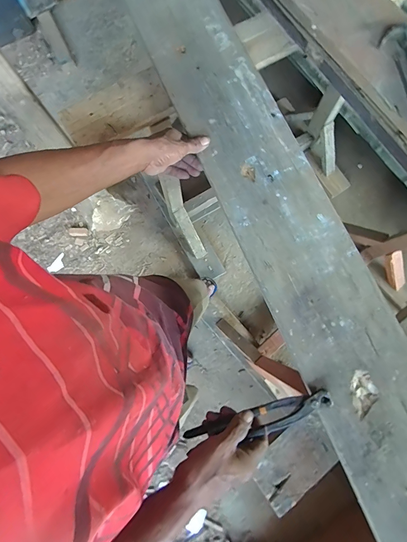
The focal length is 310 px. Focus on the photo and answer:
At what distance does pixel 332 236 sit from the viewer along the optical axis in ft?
1.761

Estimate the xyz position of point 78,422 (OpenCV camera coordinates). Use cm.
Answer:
(-8.2, 9.6, 22.4)

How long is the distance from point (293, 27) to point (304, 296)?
598mm

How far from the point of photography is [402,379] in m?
0.508

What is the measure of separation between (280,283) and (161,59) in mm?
492

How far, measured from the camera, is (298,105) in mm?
1453

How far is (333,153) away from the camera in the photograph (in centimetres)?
131.7

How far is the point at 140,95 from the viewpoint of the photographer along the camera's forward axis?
598 mm

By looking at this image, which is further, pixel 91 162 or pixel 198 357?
pixel 198 357

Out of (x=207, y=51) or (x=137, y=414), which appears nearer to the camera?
(x=137, y=414)

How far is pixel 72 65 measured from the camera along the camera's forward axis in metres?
1.502

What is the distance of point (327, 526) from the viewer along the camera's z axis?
1307 millimetres

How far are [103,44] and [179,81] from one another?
1430 mm

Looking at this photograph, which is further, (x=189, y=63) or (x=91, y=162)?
(x=189, y=63)

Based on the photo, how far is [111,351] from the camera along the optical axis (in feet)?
1.052

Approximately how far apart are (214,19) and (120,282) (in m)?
0.568

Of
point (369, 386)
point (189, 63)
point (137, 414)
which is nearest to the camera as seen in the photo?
point (137, 414)

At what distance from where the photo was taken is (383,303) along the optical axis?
526 millimetres

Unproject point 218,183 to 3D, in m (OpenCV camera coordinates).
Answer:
(0.027, -0.164, 0.547)

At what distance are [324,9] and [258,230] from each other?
19.93 inches

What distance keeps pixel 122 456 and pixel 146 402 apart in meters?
0.051

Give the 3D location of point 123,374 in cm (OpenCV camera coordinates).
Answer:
(-7.8, 9.7, 32.7)

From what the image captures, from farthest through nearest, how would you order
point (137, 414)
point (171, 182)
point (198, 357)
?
point (198, 357) → point (171, 182) → point (137, 414)
